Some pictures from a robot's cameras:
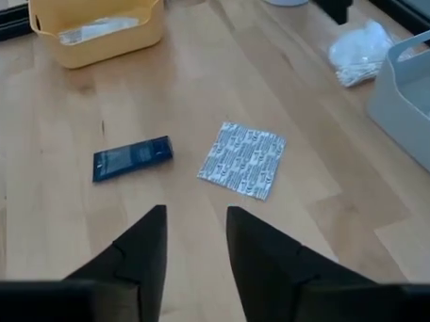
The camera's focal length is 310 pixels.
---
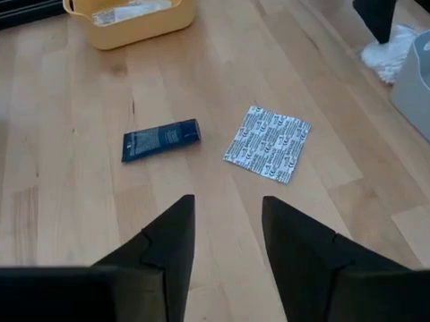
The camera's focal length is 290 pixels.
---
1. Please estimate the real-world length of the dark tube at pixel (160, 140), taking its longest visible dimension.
~0.102 meters
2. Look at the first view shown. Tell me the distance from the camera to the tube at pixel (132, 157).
~0.368 meters
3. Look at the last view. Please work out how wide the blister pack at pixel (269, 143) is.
~0.080 meters
